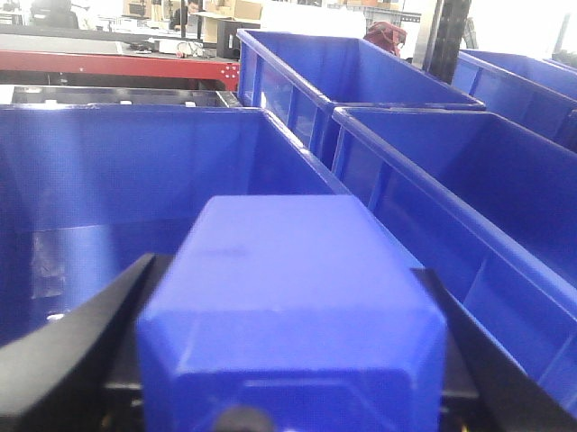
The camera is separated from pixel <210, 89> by 1315 mm.
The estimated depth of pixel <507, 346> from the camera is 424 mm.
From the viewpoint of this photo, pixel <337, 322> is 68 mm away.
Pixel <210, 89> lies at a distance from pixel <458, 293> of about 1018 mm.
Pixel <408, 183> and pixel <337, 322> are 484 mm apart.
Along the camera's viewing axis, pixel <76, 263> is 538 mm out.
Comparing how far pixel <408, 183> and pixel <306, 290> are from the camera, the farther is pixel <408, 183>.
